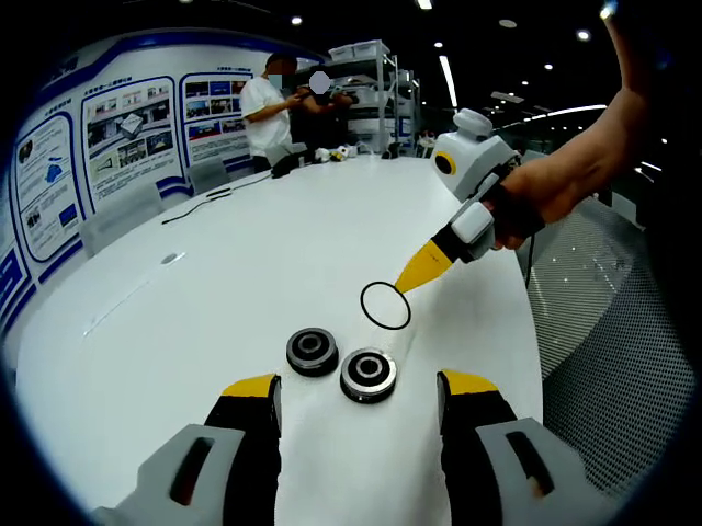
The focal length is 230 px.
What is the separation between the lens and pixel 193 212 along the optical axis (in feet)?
2.088

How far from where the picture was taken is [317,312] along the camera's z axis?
243mm

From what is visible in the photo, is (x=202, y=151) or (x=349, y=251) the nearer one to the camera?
(x=349, y=251)

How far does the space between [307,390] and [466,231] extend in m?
0.177

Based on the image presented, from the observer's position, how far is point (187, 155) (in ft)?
5.122

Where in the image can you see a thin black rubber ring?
(364, 304)

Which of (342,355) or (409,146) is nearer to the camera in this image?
(342,355)

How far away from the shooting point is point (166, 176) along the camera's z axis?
144.1 centimetres

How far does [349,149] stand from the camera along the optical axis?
140.3 cm

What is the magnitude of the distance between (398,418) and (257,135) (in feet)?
5.687

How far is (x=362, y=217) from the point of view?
46.6 cm

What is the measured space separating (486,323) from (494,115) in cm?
641.6

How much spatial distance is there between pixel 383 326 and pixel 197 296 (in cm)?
25.0

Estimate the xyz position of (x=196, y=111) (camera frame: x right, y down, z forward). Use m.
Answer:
(-1.514, -1.506, 1.441)

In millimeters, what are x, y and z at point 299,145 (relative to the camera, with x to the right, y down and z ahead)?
(-413, -921, 1524)

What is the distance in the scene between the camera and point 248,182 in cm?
94.0

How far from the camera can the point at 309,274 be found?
0.304 m
